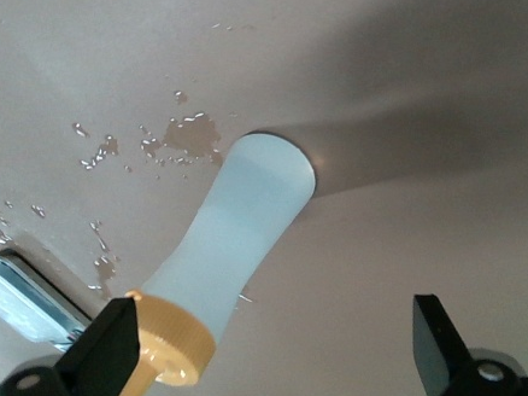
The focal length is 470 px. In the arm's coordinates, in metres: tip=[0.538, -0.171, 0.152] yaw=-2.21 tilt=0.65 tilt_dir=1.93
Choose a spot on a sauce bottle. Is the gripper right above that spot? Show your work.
Sauce bottle: at (220, 250)
Going straight down, the gripper lands at: (385, 81)
Error right in the picture ≈ -0.064 m
Error up in the picture ≈ -0.066 m
Picture right, in the arm's axes = (cos(yaw), sin(yaw)) = (cos(-2.21), sin(-2.21)) = (-0.597, -0.803)
Picture up, in the arm's axes = (-sin(yaw), cos(yaw)) = (0.803, -0.597)
Move = error right · picture right + error up · picture up = -0.064 · (-0.597, -0.803) + (-0.066) · (0.803, -0.597) = (-0.015, 0.091) m
Goal = tip + move = (0.538, -0.171) + (-0.015, 0.091) = (0.523, -0.080) m
Distance to move = √((-0.015)² + 0.091²) = 0.092 m
Lined up (within 0.02 m)? 0.092 ≥ 0.02, so no
